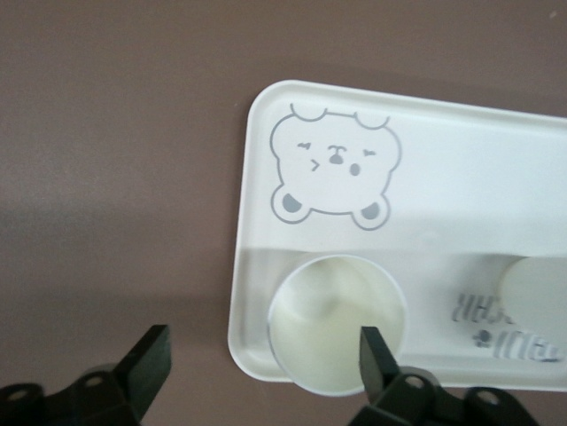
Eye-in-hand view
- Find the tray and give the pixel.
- (461, 168)
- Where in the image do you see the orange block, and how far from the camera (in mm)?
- No orange block in view, so I can't say.
